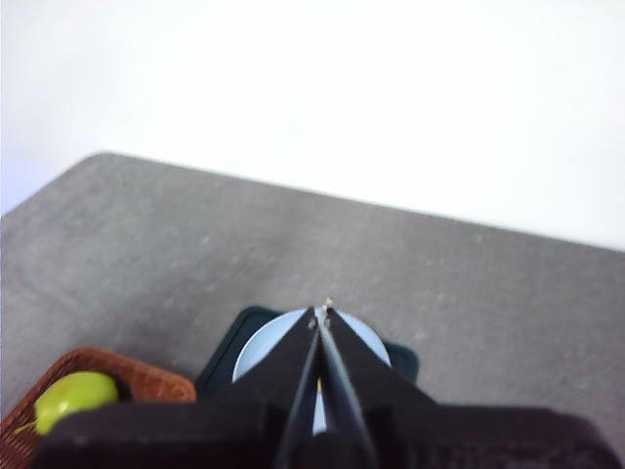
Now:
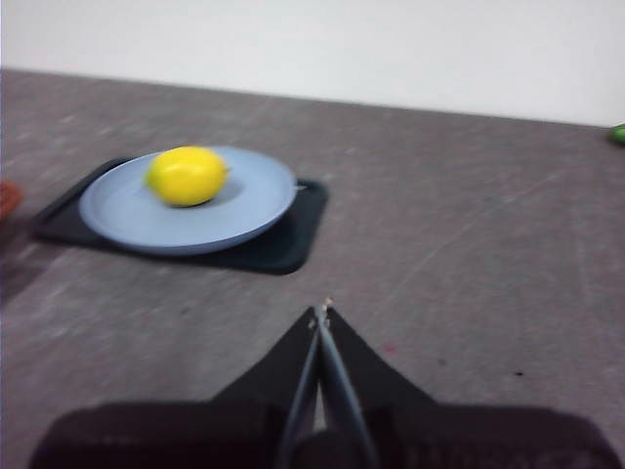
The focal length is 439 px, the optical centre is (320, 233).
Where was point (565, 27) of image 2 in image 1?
out of view
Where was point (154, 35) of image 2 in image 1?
[271, 150]
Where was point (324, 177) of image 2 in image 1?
[416, 336]
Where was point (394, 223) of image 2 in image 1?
hidden
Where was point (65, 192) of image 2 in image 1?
[217, 348]
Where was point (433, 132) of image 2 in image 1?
[523, 269]
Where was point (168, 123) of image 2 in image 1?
[284, 249]
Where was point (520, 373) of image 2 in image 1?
out of view
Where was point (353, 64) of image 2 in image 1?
[449, 187]
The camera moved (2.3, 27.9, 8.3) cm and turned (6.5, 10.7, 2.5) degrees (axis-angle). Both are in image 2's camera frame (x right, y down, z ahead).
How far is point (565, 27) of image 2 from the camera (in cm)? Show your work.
Match in image 1: out of view, so can't triangulate
Depth ≈ 64.1 cm
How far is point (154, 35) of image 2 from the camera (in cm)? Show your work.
Match in image 1: (271, 150)
Lens distortion: small
With the camera's turn undone = (271, 150) rotated by (-6.5, -10.7, -2.5) degrees = (184, 203)
Parallax in y = 203 − 35 = 168 px
Pixels from centre = 203 − 233 = -30 px
Depth = (focal length × move down − pixels from centre × move ahead) ÷ parallax = (439 × 27.9 − (-30) × 8.3) ÷ 168 = (12248.1 − (-249)) ÷ 168 = 12497.1 ÷ 168 = 74.4 cm
